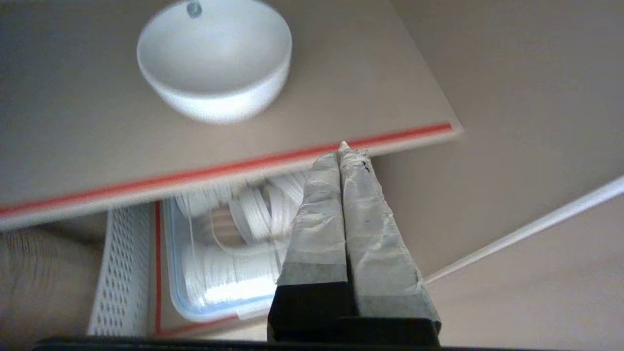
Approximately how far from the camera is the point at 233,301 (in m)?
0.410

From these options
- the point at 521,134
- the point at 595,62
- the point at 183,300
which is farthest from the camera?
the point at 183,300

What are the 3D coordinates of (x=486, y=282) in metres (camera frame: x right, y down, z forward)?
(0.158, 0.095, 0.284)

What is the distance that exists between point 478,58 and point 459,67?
25 mm

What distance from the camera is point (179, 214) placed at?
0.469 metres

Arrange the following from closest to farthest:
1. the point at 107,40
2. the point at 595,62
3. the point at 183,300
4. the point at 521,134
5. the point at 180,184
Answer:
the point at 595,62 → the point at 521,134 → the point at 180,184 → the point at 107,40 → the point at 183,300

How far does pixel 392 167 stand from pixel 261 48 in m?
0.247

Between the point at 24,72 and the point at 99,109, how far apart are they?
0.099 metres

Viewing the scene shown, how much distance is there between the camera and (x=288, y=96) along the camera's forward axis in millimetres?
304

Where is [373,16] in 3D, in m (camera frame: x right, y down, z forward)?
(0.071, -0.188, 0.365)

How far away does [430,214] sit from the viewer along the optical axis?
0.363 metres

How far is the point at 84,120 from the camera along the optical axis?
286mm

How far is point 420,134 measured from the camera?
11.19 inches

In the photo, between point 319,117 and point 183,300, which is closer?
point 319,117

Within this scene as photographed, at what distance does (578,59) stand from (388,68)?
7.07 inches

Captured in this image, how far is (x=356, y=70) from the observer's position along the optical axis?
0.320m

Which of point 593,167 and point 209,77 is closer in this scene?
point 593,167

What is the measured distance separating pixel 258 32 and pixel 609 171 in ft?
0.870

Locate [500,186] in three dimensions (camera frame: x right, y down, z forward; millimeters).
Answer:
(144, 7, 240)

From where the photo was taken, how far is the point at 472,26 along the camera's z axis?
9.28 inches

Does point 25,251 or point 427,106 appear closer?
point 427,106

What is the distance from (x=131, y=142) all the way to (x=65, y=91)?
0.325ft

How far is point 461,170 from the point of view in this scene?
0.286 metres
